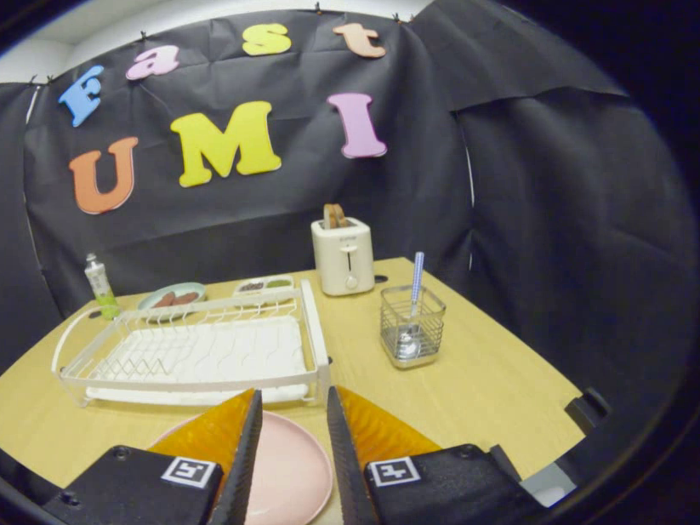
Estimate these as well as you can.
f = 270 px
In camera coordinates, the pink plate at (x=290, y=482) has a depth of 16.8 centimetres.
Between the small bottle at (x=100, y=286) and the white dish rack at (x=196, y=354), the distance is 42.0 centimetres.
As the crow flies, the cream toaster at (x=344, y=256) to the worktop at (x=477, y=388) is 41.3 centimetres.
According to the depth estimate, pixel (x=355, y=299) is 65.7 centimetres from the camera.
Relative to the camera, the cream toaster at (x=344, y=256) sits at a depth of 61.0 centimetres.
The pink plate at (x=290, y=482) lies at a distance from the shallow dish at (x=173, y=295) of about 67.8 centimetres.
